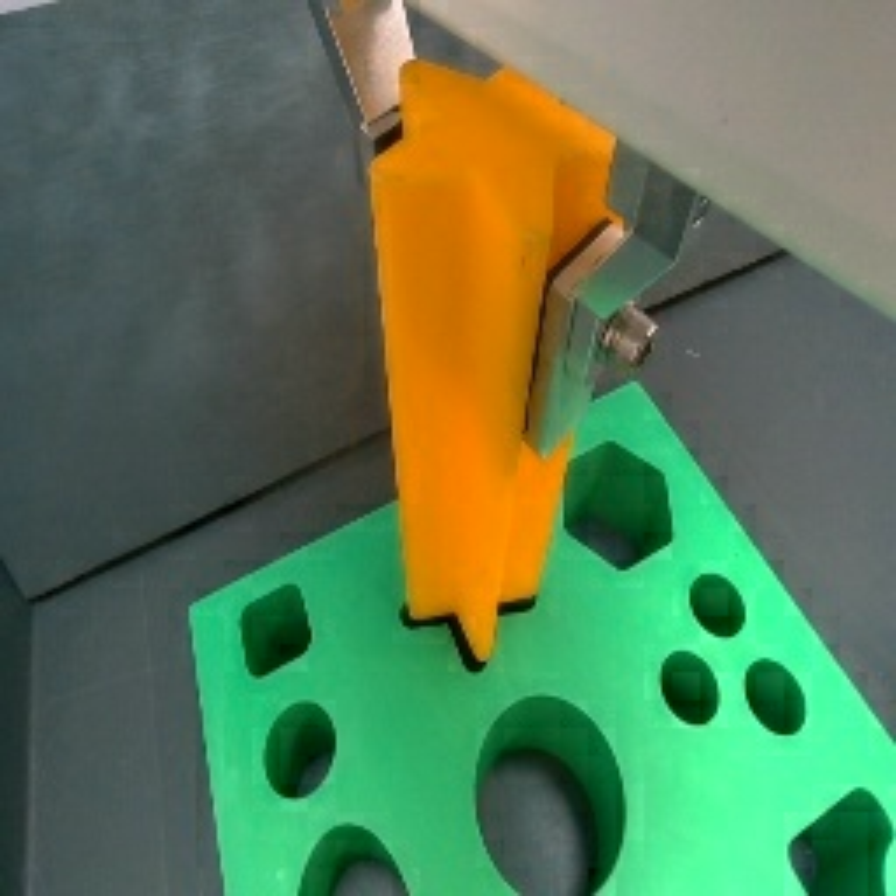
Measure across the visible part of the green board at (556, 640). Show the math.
Real size ≈ 24.8 cm
Opposite edges: (194, 640), (817, 640)
Size in pixels = 817 - 194 = 623 px
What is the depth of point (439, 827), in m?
0.19
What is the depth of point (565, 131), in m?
0.12
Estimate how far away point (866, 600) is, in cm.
27.3
